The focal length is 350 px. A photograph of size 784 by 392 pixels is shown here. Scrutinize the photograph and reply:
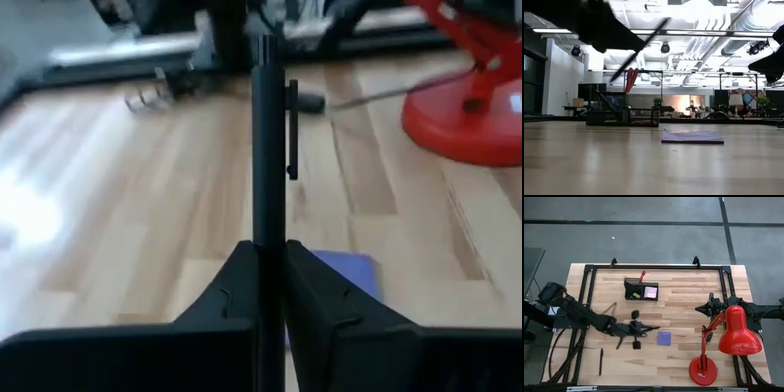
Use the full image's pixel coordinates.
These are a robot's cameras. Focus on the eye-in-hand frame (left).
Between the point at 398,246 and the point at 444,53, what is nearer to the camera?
the point at 398,246

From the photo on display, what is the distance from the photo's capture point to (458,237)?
276mm

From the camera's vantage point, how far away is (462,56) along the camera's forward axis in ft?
1.60

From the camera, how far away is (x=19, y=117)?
0.54 meters

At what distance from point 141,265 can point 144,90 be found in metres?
0.34

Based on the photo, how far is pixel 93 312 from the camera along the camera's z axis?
26.5 centimetres

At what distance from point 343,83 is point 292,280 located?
438 mm

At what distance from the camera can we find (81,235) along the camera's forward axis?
327 mm

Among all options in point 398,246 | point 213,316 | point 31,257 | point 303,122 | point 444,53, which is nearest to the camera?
point 213,316

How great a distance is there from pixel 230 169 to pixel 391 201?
16.2 centimetres

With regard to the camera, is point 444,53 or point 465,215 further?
point 444,53

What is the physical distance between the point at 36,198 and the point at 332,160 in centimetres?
32.4

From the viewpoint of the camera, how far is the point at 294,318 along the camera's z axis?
83mm

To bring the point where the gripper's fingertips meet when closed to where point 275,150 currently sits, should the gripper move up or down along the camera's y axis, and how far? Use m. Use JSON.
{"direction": "up", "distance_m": 0.032}

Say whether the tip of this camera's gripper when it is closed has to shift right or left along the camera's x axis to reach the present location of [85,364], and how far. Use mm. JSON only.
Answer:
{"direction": "left", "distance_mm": 24}

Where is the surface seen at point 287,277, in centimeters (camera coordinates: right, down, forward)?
(0.6, 2.0, 8.7)

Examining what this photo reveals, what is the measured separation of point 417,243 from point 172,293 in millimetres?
194

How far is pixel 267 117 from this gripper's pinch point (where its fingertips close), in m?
0.04

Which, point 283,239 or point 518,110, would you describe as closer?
point 283,239

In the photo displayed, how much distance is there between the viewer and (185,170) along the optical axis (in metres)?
0.38

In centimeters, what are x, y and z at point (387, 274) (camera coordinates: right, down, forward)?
(9.1, 5.8, 25.9)

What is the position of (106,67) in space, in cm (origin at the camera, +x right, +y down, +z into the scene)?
(-26.6, -22.3, 59.7)

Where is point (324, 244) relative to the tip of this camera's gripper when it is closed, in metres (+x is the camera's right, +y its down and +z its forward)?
(0.045, 0.019, 0.177)

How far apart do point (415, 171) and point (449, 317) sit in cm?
14.7

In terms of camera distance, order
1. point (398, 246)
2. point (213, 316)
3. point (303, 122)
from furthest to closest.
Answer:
point (303, 122)
point (398, 246)
point (213, 316)

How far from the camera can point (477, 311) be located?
0.23m

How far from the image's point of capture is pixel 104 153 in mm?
427
